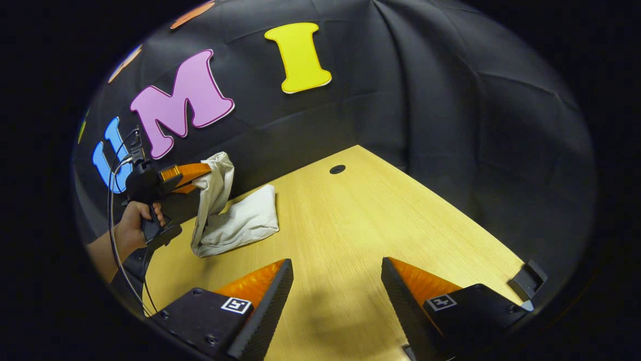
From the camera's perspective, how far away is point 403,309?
0.231ft

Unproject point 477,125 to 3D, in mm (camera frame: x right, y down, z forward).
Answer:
(490, -207, 368)

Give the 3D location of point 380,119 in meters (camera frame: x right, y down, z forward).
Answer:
(0.230, -0.272, 0.620)

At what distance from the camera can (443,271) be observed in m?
0.171

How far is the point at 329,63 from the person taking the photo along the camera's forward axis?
1.634ft

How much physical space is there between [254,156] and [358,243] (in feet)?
1.581

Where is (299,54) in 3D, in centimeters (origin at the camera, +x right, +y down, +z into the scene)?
(-8.1, -48.2, 45.2)

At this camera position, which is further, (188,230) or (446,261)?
(188,230)

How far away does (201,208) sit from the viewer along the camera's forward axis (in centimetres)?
35.1

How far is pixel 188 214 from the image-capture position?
60.5 cm

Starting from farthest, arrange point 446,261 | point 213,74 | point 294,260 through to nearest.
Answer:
1. point 213,74
2. point 294,260
3. point 446,261

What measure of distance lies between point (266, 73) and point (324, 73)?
0.199 metres

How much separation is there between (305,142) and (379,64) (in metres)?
0.451

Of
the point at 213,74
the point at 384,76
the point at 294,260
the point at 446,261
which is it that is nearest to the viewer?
the point at 446,261

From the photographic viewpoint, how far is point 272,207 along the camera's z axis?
0.461 metres

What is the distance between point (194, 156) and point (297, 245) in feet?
1.609

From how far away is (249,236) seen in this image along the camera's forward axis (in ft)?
1.284

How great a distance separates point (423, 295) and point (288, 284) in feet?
0.347

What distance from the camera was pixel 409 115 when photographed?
0.540m

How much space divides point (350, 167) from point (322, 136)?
18.8cm

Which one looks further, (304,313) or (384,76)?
(384,76)

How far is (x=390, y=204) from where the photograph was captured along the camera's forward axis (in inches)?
13.48
